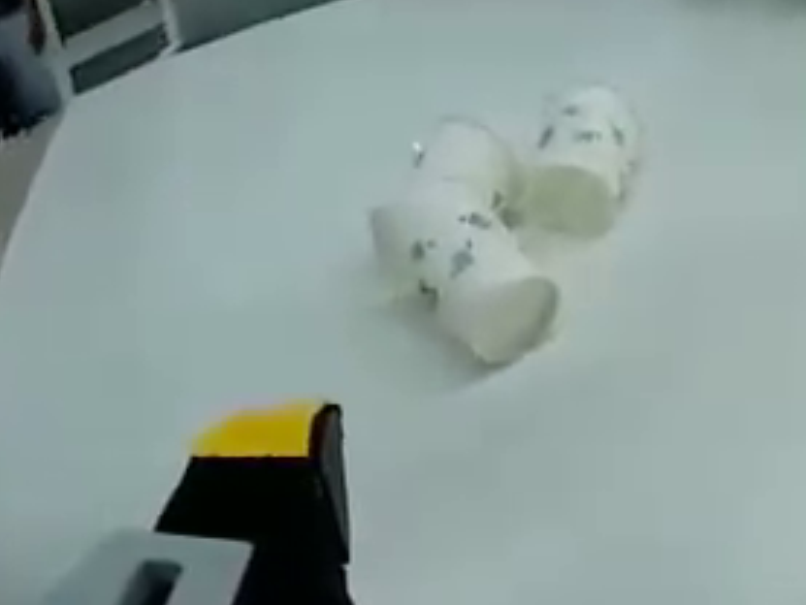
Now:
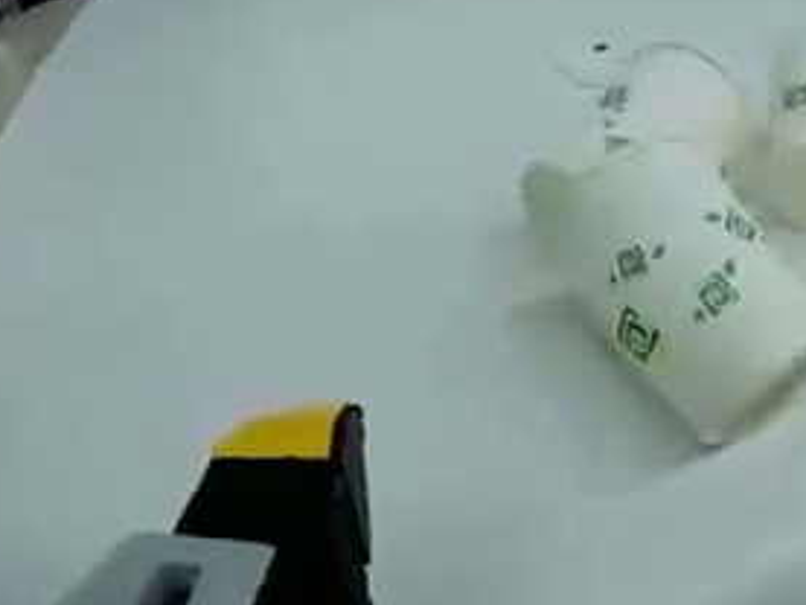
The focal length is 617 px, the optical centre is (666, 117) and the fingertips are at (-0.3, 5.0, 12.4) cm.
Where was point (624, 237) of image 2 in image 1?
[411, 237]
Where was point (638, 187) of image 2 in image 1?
[416, 210]
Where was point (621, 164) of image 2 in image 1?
[408, 199]
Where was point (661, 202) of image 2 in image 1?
[430, 215]
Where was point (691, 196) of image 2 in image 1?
[449, 210]
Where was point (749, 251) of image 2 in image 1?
[483, 235]
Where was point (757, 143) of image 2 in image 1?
[520, 174]
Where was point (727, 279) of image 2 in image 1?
[468, 251]
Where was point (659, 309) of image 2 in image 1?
[434, 276]
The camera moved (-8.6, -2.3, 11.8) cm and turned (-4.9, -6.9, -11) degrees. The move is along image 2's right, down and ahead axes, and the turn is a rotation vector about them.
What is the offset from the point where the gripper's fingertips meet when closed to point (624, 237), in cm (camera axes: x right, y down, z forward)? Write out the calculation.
Match in image 1: (411, 237)
Lens distortion: too large to triangulate
Estimated depth ≈ 18.4 cm
Right of the camera = (x − centre x) × depth / focal length = (624 − 666) × 18.4 / 617 = -1.3 cm
Down from the camera = (y − centre y) × depth / focal length = (237 − 117) × 18.4 / 617 = 3.6 cm
Offset = (right, down, depth) − fingertips = (-1.3, 3.6, 18.4) − (-0.3, 5.0, 12.4) = (-1.0, -1.4, 6.0) cm
If I closed now, would that point be between the fingertips? no
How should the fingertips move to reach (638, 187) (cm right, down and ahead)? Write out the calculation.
Match in image 1: (416, 210)
Lens distortion: too large to triangulate
Estimated depth ≈ 19.4 cm
Right of the camera = (x − centre x) × depth / focal length = (638 − 666) × 19.4 / 617 = -0.9 cm
Down from the camera = (y − centre y) × depth / focal length = (187 − 117) × 19.4 / 617 = 2.2 cm
Offset = (right, down, depth) − fingertips = (-0.9, 2.2, 19.4) − (-0.3, 5.0, 12.4) = (-0.6, -2.8, 7.0) cm
If I closed now, would that point be between the fingertips? no
